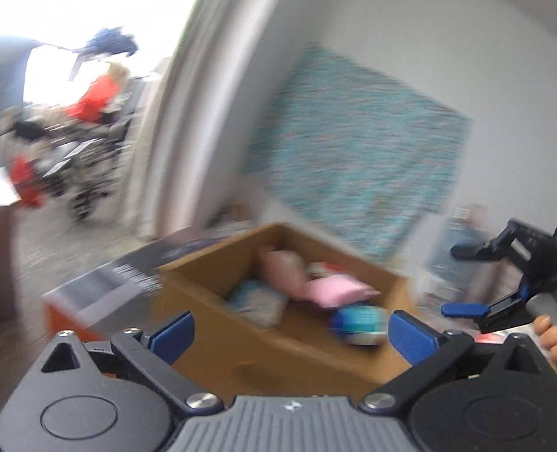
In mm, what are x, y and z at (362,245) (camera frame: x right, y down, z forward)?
(550, 126, 1930)

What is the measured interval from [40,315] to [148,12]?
278.6 centimetres

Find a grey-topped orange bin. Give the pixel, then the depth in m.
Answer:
[99,302], 0.404 m

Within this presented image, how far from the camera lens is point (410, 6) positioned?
166.2 centimetres

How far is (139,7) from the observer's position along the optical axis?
6.760ft

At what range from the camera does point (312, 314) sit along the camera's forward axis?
1.679ft

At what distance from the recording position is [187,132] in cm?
150.9

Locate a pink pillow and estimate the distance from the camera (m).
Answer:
(339,292), 0.505 m

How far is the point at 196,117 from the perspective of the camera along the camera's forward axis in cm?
149.1

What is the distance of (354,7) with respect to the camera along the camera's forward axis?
5.863ft

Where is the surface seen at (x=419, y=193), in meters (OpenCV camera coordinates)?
(0.904, -0.216, 1.802)

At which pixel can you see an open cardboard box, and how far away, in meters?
[273,351], 0.250 meters

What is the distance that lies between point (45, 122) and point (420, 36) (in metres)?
2.577

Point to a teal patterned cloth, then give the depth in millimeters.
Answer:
(358, 153), 1879 millimeters

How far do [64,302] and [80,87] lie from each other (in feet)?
7.795

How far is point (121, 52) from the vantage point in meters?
1.843

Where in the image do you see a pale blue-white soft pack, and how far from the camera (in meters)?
(259, 300), 0.480 meters

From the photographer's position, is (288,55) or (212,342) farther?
(288,55)

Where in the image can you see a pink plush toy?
[285, 268]

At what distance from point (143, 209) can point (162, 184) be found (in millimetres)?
181

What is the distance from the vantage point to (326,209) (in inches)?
77.20

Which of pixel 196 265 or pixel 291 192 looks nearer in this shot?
pixel 196 265

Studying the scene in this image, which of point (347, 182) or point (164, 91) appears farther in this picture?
point (347, 182)
